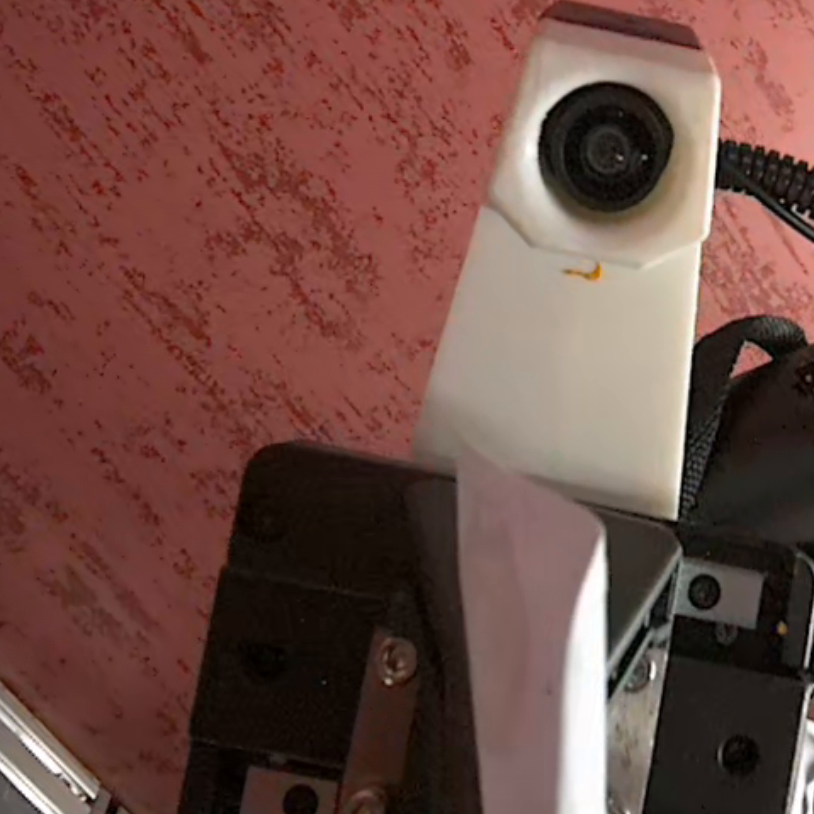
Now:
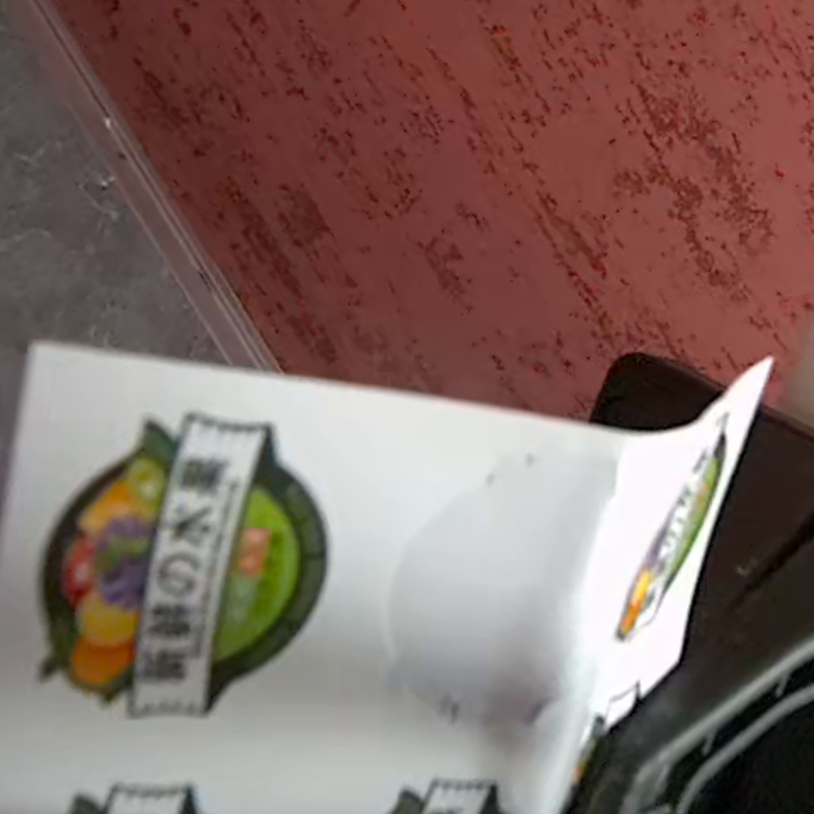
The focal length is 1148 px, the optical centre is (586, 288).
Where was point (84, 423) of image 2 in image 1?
moved
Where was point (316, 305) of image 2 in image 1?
out of view
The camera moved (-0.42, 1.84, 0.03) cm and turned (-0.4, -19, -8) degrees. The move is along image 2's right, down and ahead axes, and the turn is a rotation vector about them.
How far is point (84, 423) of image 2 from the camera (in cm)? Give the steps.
Match in image 1: it moved, so can't triangulate
Depth: about 7.6 cm
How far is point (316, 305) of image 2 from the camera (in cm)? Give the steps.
Match in image 1: out of view, so can't triangulate
Depth: about 79.4 cm
